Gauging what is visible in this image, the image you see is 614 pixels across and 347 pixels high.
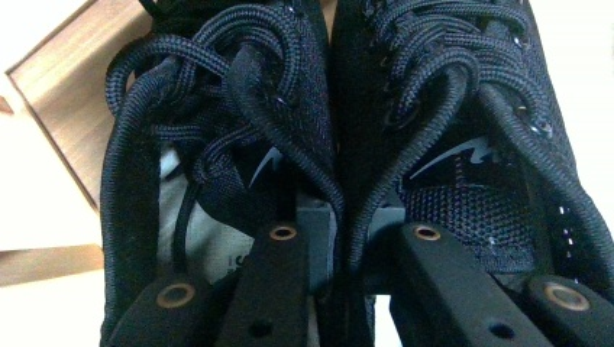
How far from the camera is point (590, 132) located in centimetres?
17.7

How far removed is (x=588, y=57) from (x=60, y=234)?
1.145 ft

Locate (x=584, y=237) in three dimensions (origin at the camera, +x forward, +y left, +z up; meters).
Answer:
(0.075, -0.067, -0.016)

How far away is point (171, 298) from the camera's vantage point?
5.7cm

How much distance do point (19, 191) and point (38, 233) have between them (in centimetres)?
3.3

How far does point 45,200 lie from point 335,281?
0.226m

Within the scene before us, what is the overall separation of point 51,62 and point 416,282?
0.918ft

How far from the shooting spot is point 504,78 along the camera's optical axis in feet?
0.266

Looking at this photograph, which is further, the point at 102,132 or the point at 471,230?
the point at 102,132

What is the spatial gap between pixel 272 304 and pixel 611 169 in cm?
21.2

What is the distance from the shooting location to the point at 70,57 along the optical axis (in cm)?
22.3

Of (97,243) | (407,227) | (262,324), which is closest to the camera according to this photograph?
(262,324)

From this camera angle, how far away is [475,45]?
0.287ft

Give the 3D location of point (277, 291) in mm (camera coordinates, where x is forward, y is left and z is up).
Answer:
(57, 5, -21)

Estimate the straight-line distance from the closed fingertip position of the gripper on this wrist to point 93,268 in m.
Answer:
0.153

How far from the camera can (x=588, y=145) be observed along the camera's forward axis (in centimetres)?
17.5

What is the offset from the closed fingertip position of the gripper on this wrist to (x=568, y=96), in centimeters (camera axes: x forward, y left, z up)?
(6.9, -14.3, 5.2)

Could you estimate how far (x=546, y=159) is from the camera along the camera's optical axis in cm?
7.4

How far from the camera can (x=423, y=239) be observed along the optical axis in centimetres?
7.1

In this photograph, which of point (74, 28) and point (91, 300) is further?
point (74, 28)

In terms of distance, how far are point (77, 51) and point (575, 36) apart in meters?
0.328

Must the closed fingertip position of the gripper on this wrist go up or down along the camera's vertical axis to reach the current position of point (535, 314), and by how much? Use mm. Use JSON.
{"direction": "down", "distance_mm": 18}

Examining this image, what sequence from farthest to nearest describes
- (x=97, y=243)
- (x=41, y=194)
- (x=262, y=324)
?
1. (x=41, y=194)
2. (x=97, y=243)
3. (x=262, y=324)

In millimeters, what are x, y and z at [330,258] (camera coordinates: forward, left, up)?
(81, -7, -22)

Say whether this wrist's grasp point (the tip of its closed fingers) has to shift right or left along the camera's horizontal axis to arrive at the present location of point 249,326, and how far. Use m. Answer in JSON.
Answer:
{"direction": "left", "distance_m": 0.020}

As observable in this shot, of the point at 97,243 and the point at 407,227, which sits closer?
the point at 407,227

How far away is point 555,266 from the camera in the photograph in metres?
0.082
